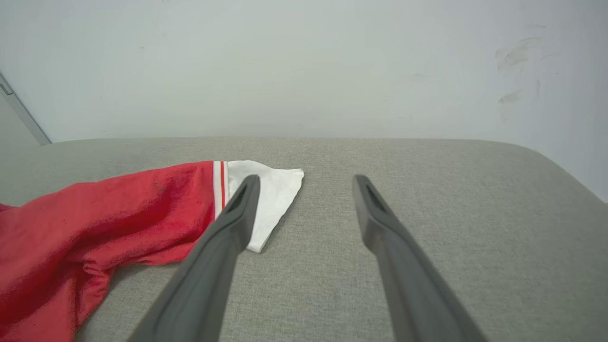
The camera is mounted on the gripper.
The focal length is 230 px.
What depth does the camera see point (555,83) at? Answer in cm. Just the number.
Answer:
46.7
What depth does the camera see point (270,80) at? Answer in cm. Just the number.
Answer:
55.3
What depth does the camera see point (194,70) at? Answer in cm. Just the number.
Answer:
56.5
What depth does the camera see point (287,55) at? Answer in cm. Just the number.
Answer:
51.6
